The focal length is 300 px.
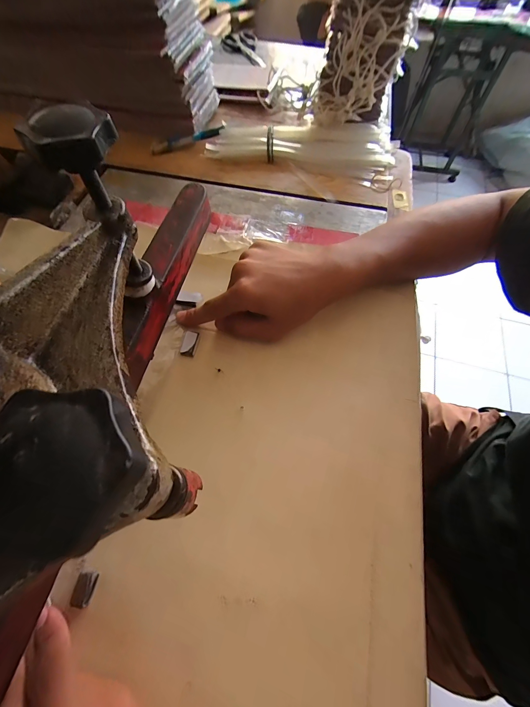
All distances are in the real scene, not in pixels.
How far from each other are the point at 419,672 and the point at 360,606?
5.0cm

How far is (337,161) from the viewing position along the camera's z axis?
1.511 feet

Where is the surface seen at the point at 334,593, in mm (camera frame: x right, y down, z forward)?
(48, 167, 205)

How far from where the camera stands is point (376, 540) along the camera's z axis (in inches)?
8.96

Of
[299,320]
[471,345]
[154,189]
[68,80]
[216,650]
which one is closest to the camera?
[216,650]

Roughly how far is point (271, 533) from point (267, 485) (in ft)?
0.11

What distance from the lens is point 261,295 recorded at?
26.4cm

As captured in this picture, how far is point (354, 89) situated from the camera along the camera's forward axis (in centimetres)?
45.6

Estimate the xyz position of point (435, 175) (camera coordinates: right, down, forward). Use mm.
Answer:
(1290, -1342, 2230)

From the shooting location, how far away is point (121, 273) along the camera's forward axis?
15.4cm

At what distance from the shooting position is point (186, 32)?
42.8 centimetres

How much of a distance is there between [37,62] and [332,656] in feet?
2.68

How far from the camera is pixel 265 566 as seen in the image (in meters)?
0.21

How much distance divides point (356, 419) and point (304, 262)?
156 millimetres

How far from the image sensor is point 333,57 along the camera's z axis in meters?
0.46

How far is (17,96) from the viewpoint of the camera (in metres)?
0.52

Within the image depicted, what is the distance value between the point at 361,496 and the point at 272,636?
11.3 centimetres

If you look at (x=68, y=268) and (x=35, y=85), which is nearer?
(x=68, y=268)

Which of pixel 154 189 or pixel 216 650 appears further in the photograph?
pixel 154 189

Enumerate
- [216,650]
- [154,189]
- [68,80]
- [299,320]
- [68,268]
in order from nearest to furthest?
[68,268] → [216,650] → [299,320] → [154,189] → [68,80]

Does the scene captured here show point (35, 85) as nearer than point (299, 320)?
No

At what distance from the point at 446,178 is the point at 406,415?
273.1 centimetres

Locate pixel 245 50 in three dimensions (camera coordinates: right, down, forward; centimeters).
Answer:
(-4.7, -74.0, 72.0)
